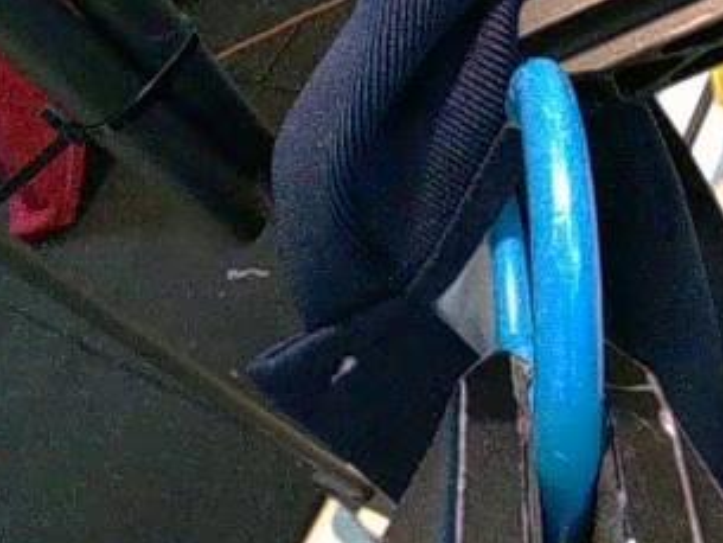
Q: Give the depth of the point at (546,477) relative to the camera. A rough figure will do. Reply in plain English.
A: Seen from the camera, the point at (546,477) lies at a depth of 3 inches.
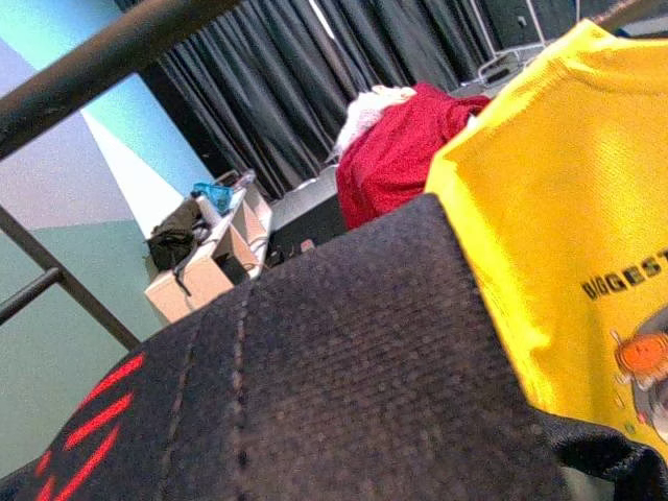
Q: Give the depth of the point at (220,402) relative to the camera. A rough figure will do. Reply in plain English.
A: Seen from the camera, the point at (220,402) lies at a depth of 3 inches.
